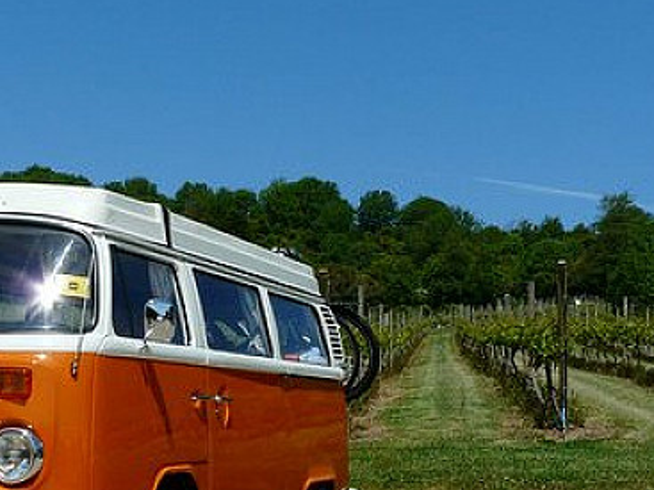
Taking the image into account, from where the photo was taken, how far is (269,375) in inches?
352

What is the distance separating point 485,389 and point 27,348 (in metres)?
27.3

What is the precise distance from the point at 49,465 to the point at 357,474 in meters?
7.71

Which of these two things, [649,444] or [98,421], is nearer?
[98,421]

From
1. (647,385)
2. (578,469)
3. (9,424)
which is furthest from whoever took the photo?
(647,385)

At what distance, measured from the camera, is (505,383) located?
3118 centimetres

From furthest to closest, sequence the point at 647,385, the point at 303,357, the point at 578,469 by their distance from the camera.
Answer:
the point at 647,385 > the point at 578,469 > the point at 303,357

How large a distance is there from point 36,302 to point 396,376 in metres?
32.7

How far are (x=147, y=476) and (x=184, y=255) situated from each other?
1549 mm

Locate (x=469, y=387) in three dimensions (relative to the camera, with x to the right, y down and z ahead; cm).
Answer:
(354, 354, 3368)

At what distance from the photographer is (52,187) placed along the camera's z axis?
23.3 feet

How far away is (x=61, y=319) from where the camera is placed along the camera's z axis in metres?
6.58

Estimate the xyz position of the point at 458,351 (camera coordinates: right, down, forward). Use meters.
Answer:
(5.62, 4.56, 57.96)

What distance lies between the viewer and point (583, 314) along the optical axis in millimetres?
55970

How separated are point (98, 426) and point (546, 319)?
24.0m

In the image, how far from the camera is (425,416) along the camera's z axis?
82.4 feet

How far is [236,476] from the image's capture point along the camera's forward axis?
8.25 metres

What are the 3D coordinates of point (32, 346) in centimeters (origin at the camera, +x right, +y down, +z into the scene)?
(-137, 47, 639)

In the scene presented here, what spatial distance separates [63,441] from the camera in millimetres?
6297

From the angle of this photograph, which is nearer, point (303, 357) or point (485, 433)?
point (303, 357)

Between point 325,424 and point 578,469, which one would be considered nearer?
point 325,424

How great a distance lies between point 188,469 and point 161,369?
0.64 metres

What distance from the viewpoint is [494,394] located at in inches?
1220
